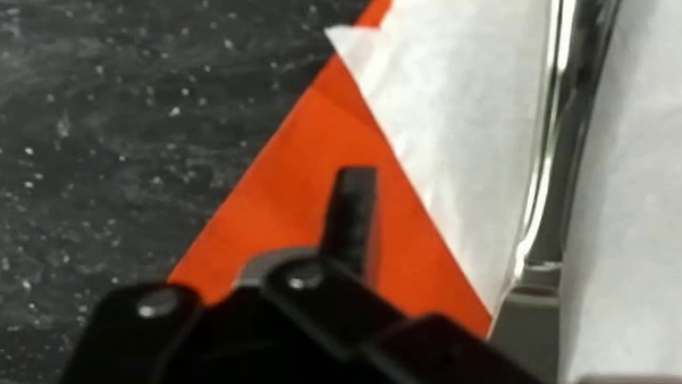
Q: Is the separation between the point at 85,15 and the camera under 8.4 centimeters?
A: No
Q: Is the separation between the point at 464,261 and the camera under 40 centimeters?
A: Yes
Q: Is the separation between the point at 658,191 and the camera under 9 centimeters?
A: No
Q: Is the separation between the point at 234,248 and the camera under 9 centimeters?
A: No
